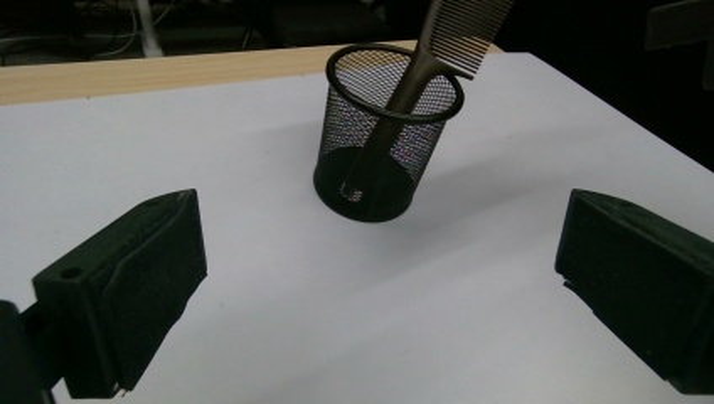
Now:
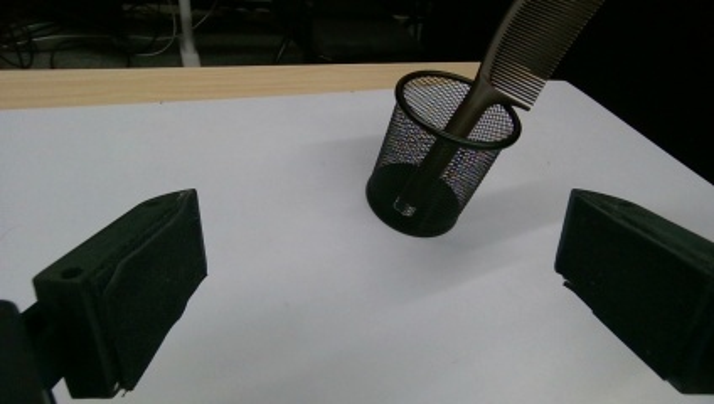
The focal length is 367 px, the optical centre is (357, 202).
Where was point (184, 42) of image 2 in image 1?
[146, 39]
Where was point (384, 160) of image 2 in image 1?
[327, 144]
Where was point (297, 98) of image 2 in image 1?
[242, 85]
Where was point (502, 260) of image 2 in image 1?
[460, 239]
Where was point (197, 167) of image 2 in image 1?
[128, 165]
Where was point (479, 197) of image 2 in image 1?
[432, 175]
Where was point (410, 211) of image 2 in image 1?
[356, 196]
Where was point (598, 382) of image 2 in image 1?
[559, 359]
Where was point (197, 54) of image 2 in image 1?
[161, 50]
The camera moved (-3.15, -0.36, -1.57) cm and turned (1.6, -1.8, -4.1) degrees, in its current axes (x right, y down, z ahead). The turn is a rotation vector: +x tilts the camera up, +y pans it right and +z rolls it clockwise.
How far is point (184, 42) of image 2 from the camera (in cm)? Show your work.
Match in image 1: (146, 39)
Lens distortion: small
Corrected for the turn = (146, 39) rotated by (-1.6, 1.8, 4.1) degrees = (175, 40)
Parallax in x = 175 - 184 = -9 px, too small to triangulate
Estimated depth ~ 150.9 cm
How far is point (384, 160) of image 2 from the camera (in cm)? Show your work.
Match in image 1: (327, 144)
Lens distortion: small
Corrected for the turn = (327, 144) rotated by (-1.6, 1.8, 4.1) degrees = (342, 153)
Parallax in x = 342 - 384 = -42 px
Pixels from centre = 342 - 357 = -15 px
Depth = (focal length * move right - pixels from centre * move ahead) / parallax = (367 * (-3.15) - (-15) * (-1.57)) / (-42) = (-1156.05 - 23.55) / (-42) = -1179.6 / (-42) = 28.1 cm
